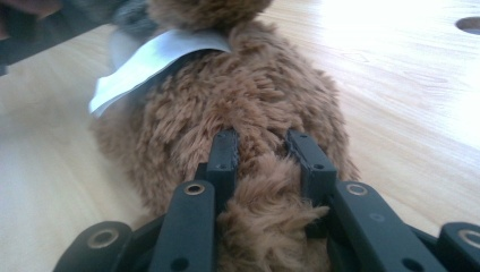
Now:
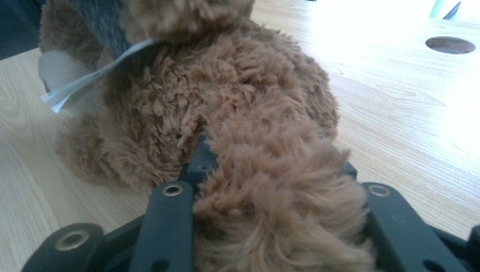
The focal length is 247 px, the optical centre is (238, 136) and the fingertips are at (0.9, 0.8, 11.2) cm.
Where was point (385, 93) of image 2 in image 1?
[414, 80]
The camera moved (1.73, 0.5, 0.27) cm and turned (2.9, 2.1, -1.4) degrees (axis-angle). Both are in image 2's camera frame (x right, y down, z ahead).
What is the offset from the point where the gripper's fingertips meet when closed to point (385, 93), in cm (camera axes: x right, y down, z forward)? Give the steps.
Same point in image 1: (414, 80)
Lens distortion: small
With the camera's turn undone = (414, 80) rotated by (-2.9, -2.1, 1.4) degrees = (400, 98)
Shift in x = 400 − 385 = 15 px
Pixels from centre = 400 − 238 = 162 px
Depth = (focal length × move right − pixels from centre × move ahead) / shift = (247 × 1.73 − 162 × 0.27) / 15 = (427.31 − 43.74) / 15 = 383.57 / 15 = 25.6 cm
Right of the camera = (x − centre x) × depth / focal length = (385 − 238) × 25.6 / 247 = 15.2 cm
Down from the camera = (y − centre y) × depth / focal length = (93 − 136) × 25.6 / 247 = -4.5 cm
From the fingertips = (right, down, depth) − fingertips = (15.2, -4.5, 25.6) − (0.9, 0.8, 11.2) = (14.3, -5.3, 14.4) cm
Is that point where the fingertips would close? no
